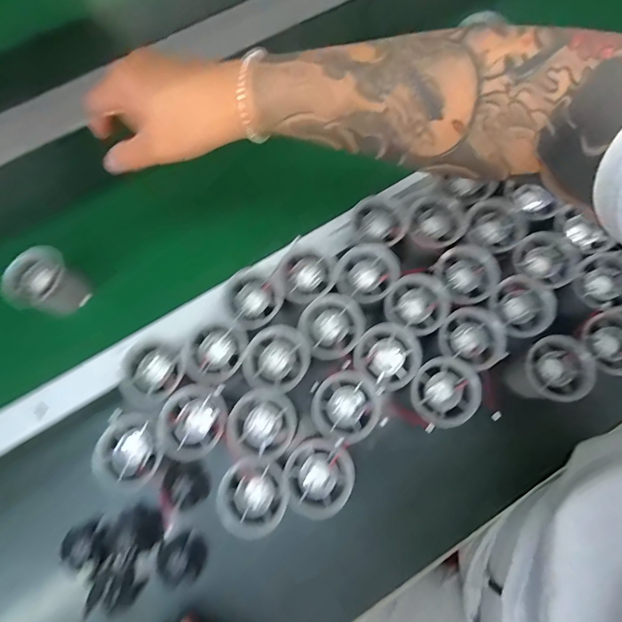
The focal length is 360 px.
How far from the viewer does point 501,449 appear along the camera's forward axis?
0.407 meters

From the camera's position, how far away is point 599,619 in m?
0.260

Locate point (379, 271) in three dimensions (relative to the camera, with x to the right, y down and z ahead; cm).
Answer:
(6.7, -3.8, 35.2)

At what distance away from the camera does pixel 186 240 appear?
1.405 feet

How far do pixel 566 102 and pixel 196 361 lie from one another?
0.327m

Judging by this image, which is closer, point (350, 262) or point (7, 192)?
point (350, 262)

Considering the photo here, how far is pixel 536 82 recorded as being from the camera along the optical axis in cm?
20.8

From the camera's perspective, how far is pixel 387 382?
0.326m

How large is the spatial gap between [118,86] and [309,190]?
0.228 m

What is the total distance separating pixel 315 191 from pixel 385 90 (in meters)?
0.220

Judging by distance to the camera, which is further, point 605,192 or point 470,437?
point 470,437

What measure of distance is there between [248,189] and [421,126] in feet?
0.839

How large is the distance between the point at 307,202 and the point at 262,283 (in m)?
0.154

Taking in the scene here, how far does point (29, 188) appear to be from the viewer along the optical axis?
0.573 m

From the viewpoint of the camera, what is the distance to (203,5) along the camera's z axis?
106.8 cm

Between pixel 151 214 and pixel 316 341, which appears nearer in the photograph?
pixel 316 341

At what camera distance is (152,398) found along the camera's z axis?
0.322 metres

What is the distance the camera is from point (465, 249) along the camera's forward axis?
351 millimetres

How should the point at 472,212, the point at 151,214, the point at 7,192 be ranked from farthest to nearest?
the point at 7,192 → the point at 151,214 → the point at 472,212

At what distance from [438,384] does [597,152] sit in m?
0.207

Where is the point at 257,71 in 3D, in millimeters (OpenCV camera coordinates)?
(-36, -163, 244)

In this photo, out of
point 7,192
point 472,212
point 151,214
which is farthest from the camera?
point 7,192

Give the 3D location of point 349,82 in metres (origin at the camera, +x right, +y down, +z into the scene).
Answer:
(0.025, -0.149, 0.236)
